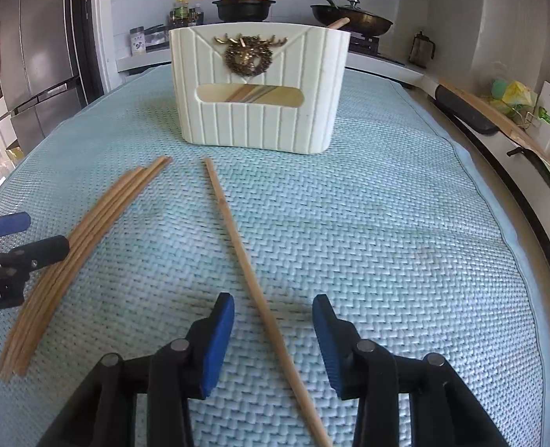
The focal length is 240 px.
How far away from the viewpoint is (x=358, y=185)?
0.654 feet

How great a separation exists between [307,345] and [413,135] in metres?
0.313

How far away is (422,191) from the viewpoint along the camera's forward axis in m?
0.210

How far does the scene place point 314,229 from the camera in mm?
165

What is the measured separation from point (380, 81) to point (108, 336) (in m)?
0.728

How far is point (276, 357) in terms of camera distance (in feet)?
0.350

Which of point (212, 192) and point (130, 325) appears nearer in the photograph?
point (130, 325)

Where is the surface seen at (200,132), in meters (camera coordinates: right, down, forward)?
(-0.074, -0.091, 0.221)

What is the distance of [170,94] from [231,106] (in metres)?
0.258

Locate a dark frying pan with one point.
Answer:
(354, 17)

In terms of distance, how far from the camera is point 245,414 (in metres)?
0.085

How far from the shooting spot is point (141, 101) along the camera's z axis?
350 mm

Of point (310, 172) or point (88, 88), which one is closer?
point (310, 172)

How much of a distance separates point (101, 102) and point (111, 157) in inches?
13.07

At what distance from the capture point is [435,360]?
0.192ft

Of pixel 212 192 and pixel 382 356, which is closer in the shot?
pixel 382 356

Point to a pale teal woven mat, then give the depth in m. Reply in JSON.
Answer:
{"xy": [374, 239], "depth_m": 0.162}

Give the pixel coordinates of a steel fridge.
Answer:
(37, 54)

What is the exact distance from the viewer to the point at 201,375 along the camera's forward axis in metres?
0.066

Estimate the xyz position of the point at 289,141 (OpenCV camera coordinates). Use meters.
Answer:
(0.014, -0.077, 0.218)
